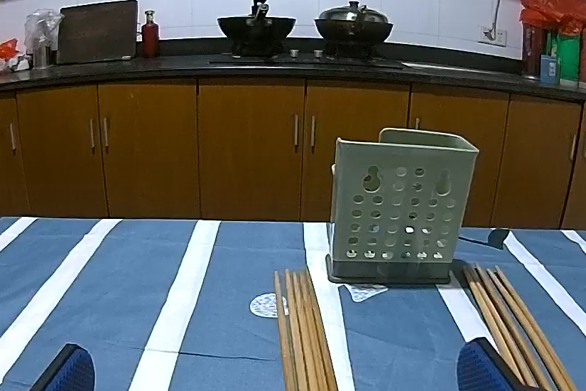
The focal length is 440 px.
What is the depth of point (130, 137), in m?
1.54
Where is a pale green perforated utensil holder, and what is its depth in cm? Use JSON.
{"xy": [402, 189], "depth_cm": 38.7}
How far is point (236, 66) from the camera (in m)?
1.46
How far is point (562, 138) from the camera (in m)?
1.52
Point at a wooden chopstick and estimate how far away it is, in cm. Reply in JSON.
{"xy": [283, 327], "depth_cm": 35.7}
